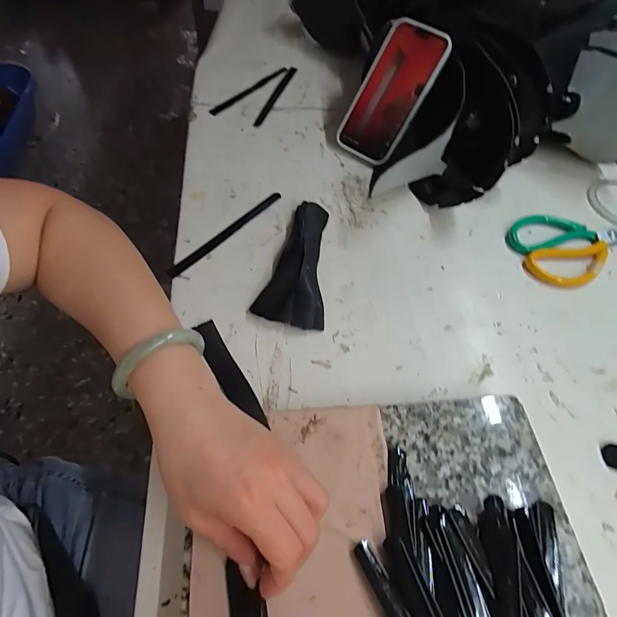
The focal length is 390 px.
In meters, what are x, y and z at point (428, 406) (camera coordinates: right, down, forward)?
(0.101, 0.082, 0.328)

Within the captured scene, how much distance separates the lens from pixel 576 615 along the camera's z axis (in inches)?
10.05

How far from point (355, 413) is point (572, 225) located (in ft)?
1.238

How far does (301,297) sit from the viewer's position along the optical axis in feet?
1.304

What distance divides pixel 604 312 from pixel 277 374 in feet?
1.173

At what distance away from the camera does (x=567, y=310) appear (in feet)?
1.383

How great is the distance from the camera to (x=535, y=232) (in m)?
0.485

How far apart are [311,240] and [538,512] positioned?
0.316 metres

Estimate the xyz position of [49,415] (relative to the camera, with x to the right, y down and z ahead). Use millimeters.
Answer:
(-689, 285, 1018)

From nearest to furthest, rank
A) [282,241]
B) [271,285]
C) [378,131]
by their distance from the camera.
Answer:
[271,285] → [282,241] → [378,131]

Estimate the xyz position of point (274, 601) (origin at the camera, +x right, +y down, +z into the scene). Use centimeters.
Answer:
(-2.2, 19.1, 25.0)

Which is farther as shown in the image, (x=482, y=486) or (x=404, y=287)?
(x=404, y=287)

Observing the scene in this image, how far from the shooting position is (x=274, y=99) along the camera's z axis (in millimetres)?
597

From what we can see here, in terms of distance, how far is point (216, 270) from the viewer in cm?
42.4

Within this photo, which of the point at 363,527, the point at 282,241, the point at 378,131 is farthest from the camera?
the point at 378,131

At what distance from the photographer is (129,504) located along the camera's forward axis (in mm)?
381

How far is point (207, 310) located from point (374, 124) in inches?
13.03

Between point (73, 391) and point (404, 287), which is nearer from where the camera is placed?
point (404, 287)

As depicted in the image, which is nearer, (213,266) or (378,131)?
(213,266)

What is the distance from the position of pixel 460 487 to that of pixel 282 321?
21.1cm

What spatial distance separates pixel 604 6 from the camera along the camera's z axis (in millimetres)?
597

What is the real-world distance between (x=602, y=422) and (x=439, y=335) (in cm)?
15.9

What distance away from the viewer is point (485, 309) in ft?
1.361
